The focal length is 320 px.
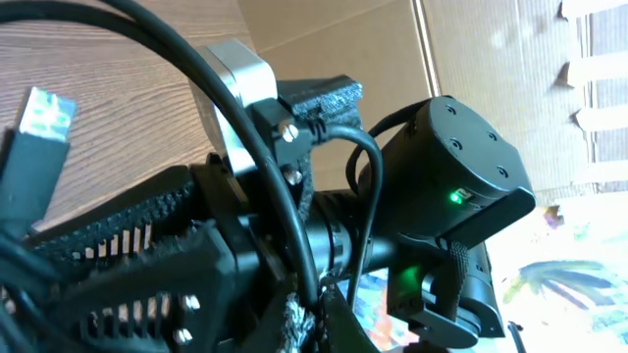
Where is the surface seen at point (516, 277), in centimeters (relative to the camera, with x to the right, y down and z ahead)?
(61.0, 30.3, 95.6)

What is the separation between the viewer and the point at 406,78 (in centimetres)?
81.0

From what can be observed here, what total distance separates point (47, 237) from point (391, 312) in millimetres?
188

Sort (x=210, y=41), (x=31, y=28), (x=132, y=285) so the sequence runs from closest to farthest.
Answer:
(x=132, y=285), (x=31, y=28), (x=210, y=41)

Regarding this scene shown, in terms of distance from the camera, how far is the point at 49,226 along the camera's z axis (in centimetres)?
38.0

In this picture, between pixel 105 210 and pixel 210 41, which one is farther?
pixel 210 41

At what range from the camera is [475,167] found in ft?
0.46

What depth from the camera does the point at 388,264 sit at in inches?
8.09

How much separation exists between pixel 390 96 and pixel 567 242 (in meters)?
0.63

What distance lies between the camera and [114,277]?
0.11 meters

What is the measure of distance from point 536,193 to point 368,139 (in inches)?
35.46

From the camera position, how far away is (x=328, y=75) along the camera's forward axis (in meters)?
0.87

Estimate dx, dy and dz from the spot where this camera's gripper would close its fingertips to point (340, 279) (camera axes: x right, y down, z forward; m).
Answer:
(0.016, 0.026, 0.088)

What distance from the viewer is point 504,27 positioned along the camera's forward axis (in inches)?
27.85

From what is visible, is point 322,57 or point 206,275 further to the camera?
point 322,57

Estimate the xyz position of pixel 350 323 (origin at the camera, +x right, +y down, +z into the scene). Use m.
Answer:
(0.007, 0.030, 0.064)

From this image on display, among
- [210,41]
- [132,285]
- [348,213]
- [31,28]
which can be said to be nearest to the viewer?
[132,285]

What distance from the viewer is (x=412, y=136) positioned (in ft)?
0.50

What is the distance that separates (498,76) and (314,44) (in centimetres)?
46.2

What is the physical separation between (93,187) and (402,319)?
1.428 ft

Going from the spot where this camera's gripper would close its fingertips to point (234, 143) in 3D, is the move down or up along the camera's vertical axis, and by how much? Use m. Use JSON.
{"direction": "up", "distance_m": 0.046}

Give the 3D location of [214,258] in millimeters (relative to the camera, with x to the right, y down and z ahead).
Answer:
(-37, 30, 116)

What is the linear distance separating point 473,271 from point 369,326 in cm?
113.8

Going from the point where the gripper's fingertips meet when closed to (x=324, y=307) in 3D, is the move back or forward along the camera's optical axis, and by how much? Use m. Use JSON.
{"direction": "back", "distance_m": 0.023}

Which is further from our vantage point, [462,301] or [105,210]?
[462,301]

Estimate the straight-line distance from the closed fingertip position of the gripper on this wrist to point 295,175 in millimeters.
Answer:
44

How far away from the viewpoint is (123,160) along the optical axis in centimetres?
48.1
